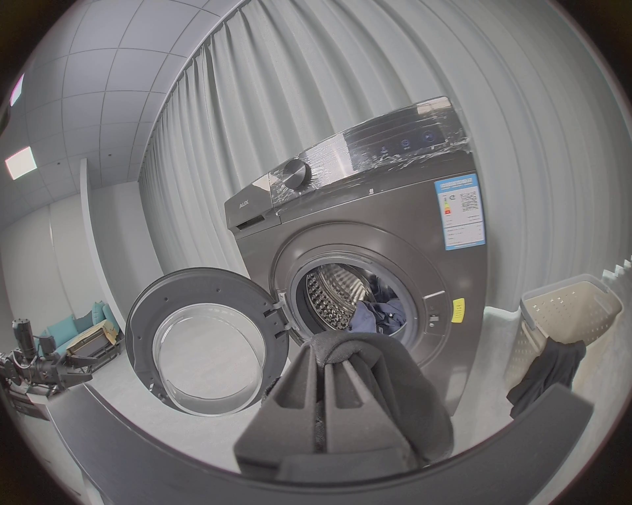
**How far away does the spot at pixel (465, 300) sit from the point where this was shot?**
Looks like 234 millimeters.

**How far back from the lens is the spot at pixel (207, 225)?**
1385 millimeters or so.

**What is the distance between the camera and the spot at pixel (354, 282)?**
The spot at pixel (354, 282) sits about 691 millimeters away.

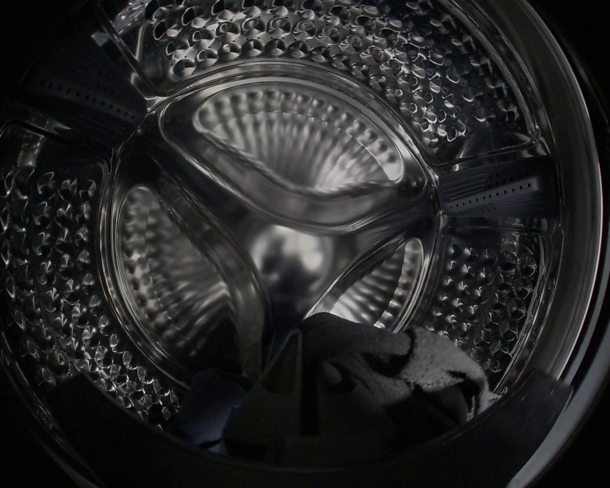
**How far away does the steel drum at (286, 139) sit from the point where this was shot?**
Looks like 166 millimeters.

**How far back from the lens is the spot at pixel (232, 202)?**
150 millimeters or so.

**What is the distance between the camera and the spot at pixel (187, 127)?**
The spot at pixel (187, 127) sits about 137 millimeters away.

